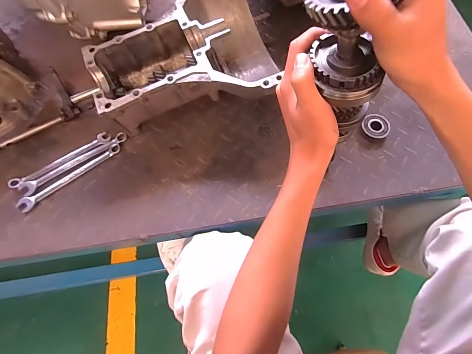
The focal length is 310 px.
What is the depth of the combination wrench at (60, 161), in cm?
50.1
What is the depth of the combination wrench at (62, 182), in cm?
49.0
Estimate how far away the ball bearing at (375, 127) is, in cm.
55.6
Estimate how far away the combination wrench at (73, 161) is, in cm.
50.2
